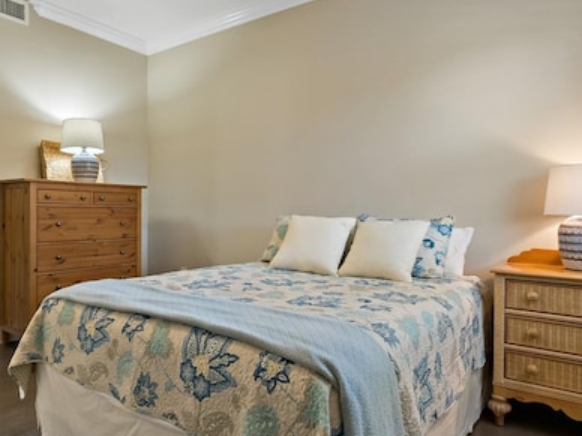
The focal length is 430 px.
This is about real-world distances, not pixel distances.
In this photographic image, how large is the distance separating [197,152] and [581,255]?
9.79ft

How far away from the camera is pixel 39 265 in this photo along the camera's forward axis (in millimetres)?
2853

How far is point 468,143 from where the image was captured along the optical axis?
2.79 metres

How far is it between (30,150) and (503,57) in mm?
3478

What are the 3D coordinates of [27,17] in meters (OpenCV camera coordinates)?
(-2.16, -1.64, 3.29)

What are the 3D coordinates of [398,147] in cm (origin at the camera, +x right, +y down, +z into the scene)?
(70, -47, 301)

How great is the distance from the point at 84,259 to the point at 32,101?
1.42 m

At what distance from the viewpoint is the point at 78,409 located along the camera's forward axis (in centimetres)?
160

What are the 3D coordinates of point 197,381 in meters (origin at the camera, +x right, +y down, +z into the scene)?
(-0.28, 0.49, 1.24)

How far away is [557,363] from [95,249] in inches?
119

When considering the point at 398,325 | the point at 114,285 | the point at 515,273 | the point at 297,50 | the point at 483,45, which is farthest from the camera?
the point at 297,50

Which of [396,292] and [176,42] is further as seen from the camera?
[176,42]

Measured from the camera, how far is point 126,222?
11.5ft

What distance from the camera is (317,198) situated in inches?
131

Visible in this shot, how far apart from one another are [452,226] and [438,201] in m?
0.36

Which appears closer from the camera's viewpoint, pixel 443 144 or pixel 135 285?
pixel 135 285

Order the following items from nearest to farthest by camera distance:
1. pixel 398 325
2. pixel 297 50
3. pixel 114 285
pixel 398 325 → pixel 114 285 → pixel 297 50

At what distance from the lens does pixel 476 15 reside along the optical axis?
9.14 feet

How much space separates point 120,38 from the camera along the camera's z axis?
4024 millimetres

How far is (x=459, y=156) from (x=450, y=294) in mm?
1103

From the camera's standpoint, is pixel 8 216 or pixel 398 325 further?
pixel 8 216

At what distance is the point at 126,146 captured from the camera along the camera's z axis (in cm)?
412

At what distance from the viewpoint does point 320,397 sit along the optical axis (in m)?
1.01
